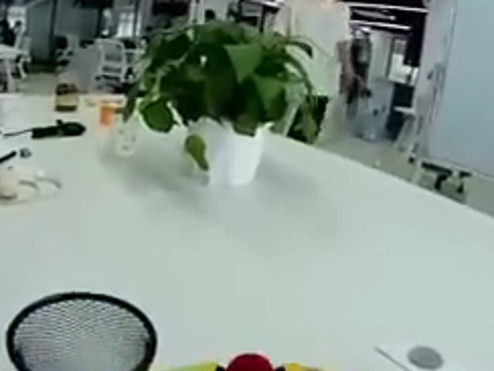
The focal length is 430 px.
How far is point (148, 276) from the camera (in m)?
0.479
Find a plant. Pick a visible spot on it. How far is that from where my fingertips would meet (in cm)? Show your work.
Where the fingertips would meet: at (271, 353), depth ≈ 12.8 cm
Plant: at (237, 76), depth ≈ 62.4 cm
Ahead = object depth - fingertip depth = 62.4 - 12.8 = 49.6 cm
Right of the fingertips ≈ -0.8 cm
Down from the fingertips ≈ -20.8 cm
Distance = √(ahead² + right² + down²) = √(49.6² + (-0.8)² + (-20.8)²) = 53.8 cm
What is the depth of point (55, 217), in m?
0.588
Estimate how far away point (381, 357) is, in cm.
38.0
